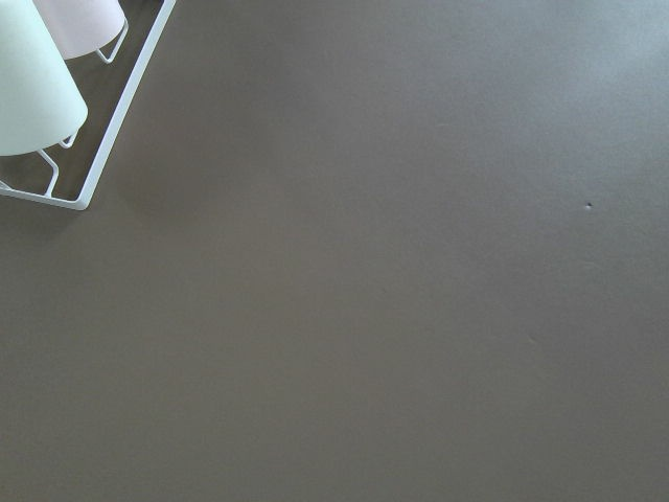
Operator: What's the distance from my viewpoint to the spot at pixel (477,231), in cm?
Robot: 37.8 cm
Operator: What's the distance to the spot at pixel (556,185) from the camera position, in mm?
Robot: 394 mm
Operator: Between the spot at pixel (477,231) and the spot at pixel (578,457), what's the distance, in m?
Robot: 0.172 m
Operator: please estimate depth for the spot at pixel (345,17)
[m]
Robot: 0.441 m
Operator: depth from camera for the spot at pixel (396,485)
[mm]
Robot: 318 mm
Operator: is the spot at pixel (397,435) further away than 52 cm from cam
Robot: no
